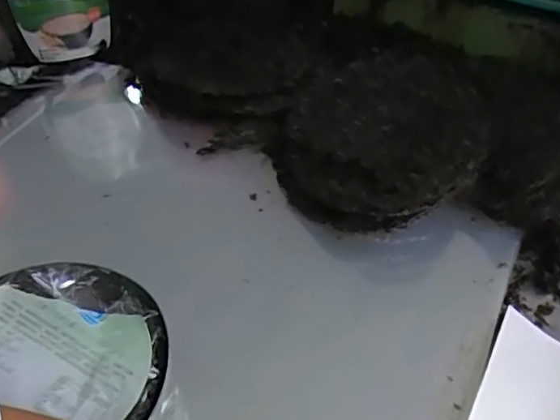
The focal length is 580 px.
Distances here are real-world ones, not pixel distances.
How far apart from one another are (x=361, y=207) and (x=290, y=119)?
0.147 metres

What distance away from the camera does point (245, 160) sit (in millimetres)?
641

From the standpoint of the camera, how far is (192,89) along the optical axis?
0.653 meters

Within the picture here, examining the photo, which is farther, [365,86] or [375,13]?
[375,13]

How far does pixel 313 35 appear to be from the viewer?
2.689ft

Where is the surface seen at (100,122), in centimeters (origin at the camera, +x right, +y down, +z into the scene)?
(-25.2, -12.4, 82.3)

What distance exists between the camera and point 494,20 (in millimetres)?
761

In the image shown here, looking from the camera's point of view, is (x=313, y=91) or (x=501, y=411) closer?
(x=501, y=411)

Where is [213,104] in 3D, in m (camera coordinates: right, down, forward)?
(-0.074, -0.118, 0.649)

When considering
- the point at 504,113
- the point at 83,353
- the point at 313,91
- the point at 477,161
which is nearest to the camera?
the point at 83,353

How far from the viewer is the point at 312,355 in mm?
479

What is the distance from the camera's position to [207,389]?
449mm

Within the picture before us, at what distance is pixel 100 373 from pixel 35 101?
16.83 inches

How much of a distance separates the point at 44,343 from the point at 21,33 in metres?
0.453

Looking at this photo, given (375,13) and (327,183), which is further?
(375,13)

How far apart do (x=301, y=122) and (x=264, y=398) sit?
11.48 inches

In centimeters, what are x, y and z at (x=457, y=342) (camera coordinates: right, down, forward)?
(15.3, 11.4, 49.1)

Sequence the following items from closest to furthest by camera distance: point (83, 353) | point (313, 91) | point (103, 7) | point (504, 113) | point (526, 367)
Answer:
1. point (83, 353)
2. point (526, 367)
3. point (504, 113)
4. point (313, 91)
5. point (103, 7)

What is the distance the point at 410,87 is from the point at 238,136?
0.645 feet

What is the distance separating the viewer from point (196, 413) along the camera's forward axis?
44.0 cm

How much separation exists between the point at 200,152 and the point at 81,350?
27.9 cm

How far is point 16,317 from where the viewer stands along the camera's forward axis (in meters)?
0.428

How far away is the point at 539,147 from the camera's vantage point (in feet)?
1.855
